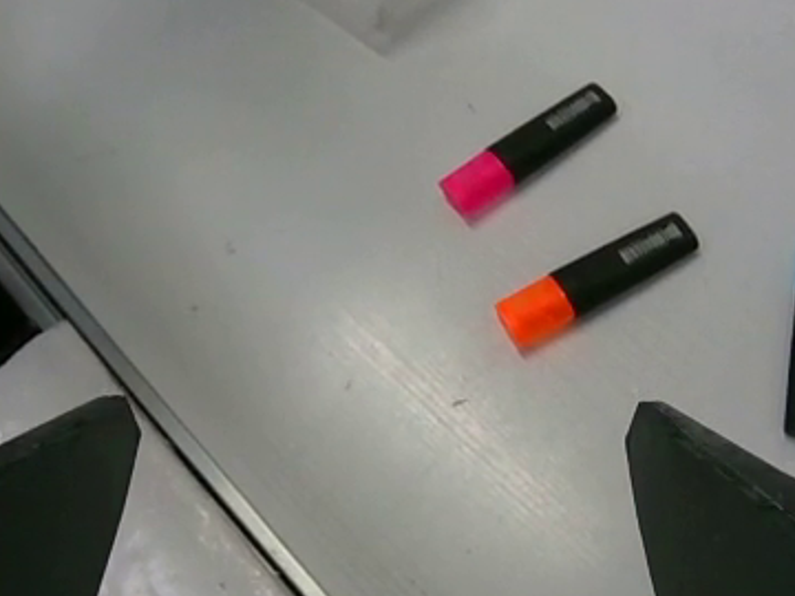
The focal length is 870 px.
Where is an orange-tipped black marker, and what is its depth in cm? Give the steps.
Position in the image: (608, 272)
Endpoints: (508, 330), (689, 229)
Apparent span = sqrt((689 - 508)^2 + (330 - 229)^2) = 207 px
Physical span ≈ 10.3 cm
Depth = focal length * physical span / apparent span = 870 * 10.3 / 207 = 43.3 cm
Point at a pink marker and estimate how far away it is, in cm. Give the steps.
Position in the image: (526, 151)
Endpoints: (453, 204), (604, 93)
Apparent span = sqrt((604 - 453)^2 + (204 - 93)^2) = 187 px
Physical span ≈ 10.4 cm
Depth = focal length * physical span / apparent span = 870 * 10.4 / 187 = 48.4 cm
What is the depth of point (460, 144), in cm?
49.2
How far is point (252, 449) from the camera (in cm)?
44.2
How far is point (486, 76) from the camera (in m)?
0.507
